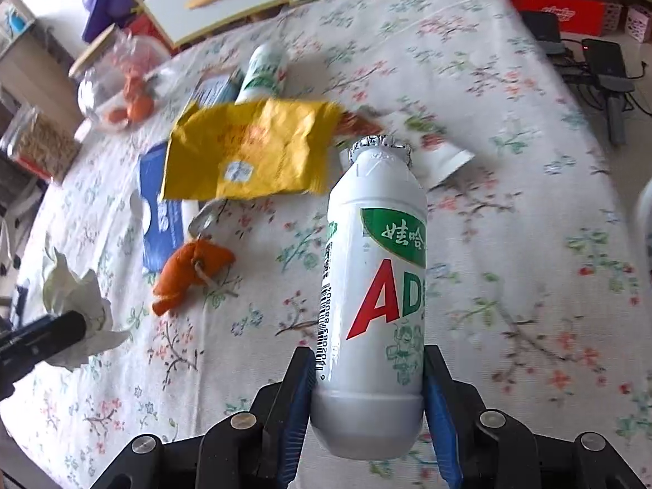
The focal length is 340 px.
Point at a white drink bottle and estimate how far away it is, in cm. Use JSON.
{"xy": [370, 345], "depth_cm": 9.6}
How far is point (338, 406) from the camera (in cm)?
9.3
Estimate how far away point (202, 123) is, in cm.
19.0
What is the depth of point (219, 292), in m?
0.210
